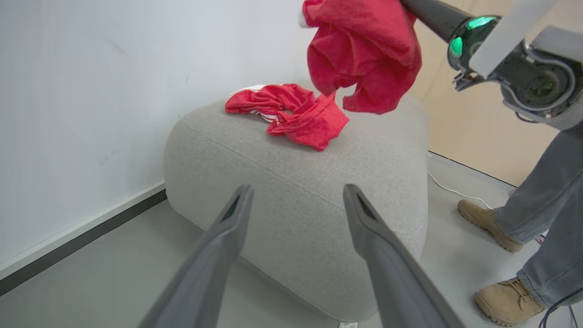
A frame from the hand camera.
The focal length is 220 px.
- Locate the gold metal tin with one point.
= not found
